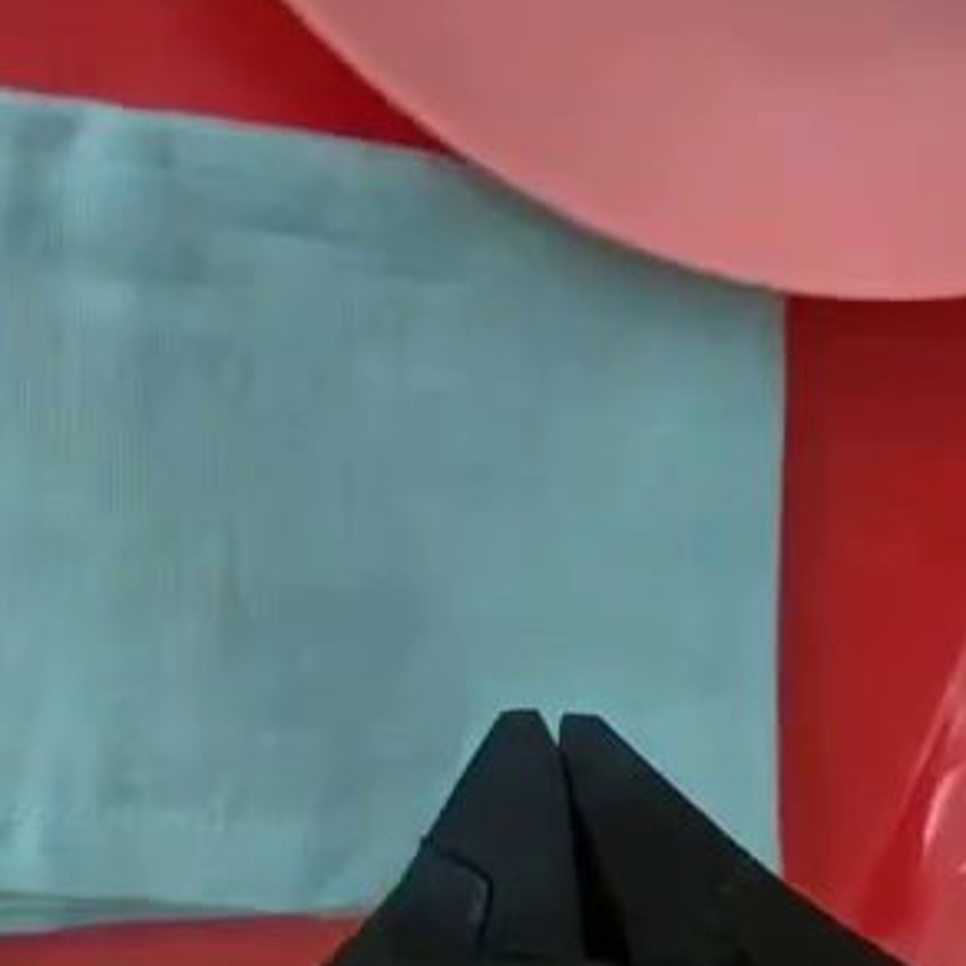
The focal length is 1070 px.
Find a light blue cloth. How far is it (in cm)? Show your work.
Location: (51, 461)
Endpoints: (94, 107), (94, 918)
Size in the image = 918 − 107 = 811 px
Real size ≈ 11.8 cm
Distance from the camera = focal length × real size / size in the image = 1070 × 11.8 / 811 = 15.6 cm
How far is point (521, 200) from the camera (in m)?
0.17
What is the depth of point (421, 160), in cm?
16.4
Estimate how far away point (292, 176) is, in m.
0.16
